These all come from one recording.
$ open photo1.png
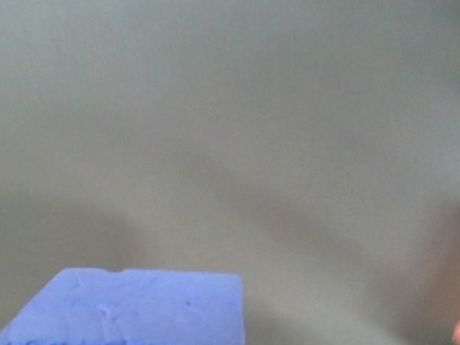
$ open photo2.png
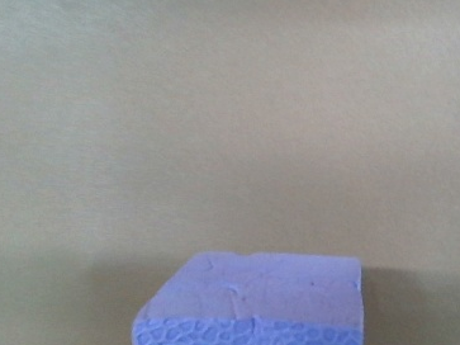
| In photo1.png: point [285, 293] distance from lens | 23.2 cm |
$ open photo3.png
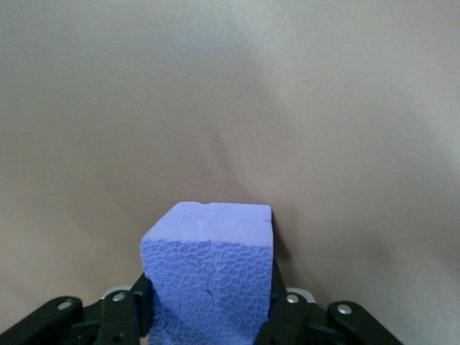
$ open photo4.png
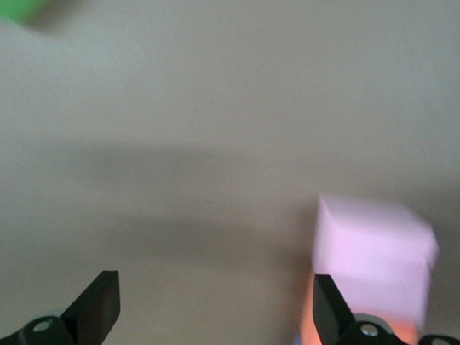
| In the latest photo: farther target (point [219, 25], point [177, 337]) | point [177, 337] |
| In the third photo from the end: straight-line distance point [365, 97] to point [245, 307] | 13.3 cm |
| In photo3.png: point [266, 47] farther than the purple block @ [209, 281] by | 3.4 cm |
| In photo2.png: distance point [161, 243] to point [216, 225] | 2.9 cm |
